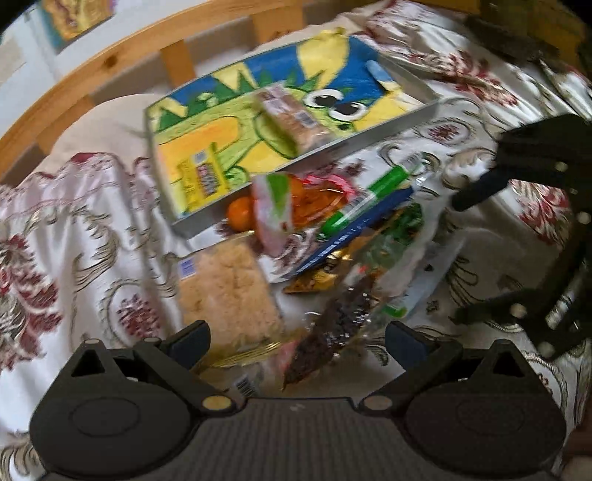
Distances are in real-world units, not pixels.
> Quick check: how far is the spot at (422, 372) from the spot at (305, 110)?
approx. 11.4 in
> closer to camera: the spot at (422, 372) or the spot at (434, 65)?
the spot at (422, 372)
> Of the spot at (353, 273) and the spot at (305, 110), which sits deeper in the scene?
the spot at (305, 110)
